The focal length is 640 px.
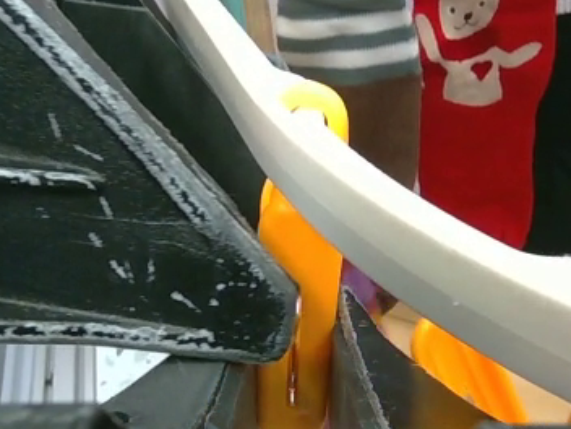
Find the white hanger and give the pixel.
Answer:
[464, 280]

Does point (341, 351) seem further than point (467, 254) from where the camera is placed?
Yes

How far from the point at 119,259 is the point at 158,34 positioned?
6.7 centimetres

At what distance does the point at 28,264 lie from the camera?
0.307 feet

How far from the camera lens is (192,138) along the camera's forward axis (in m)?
0.145

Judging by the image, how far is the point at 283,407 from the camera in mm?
117

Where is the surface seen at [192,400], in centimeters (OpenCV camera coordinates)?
(-1.2, 2.4, 8.1)

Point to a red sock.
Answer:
(480, 69)

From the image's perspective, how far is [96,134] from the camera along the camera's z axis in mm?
89

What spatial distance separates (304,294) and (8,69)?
59mm

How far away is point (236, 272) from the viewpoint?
9.3 centimetres

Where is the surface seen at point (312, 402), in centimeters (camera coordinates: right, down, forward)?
(0.5, 3.5, 11.8)

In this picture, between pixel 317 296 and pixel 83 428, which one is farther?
pixel 317 296

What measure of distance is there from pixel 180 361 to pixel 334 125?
43mm

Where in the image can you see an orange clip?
(286, 264)

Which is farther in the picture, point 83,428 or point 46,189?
point 46,189

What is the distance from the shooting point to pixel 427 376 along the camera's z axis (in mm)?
90

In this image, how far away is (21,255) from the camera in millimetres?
93

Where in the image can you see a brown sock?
(343,44)

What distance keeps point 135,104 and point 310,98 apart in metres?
0.028

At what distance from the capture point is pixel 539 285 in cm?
7.6
